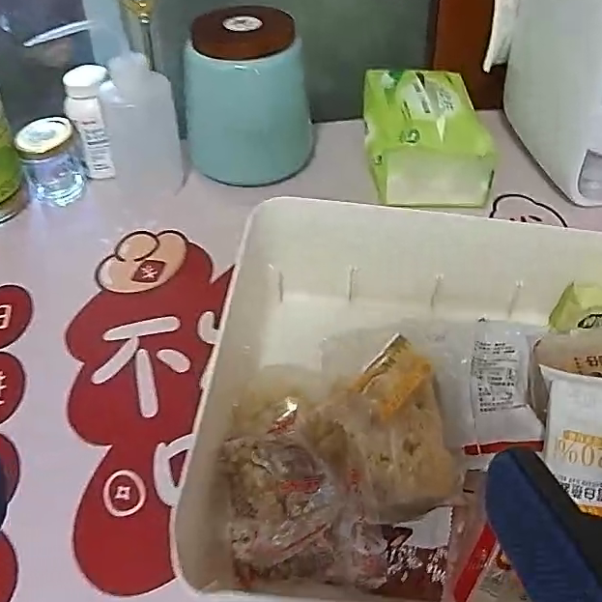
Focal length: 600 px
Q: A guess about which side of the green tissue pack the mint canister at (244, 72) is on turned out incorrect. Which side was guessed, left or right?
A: Right
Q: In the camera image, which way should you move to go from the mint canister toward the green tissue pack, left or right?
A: Right
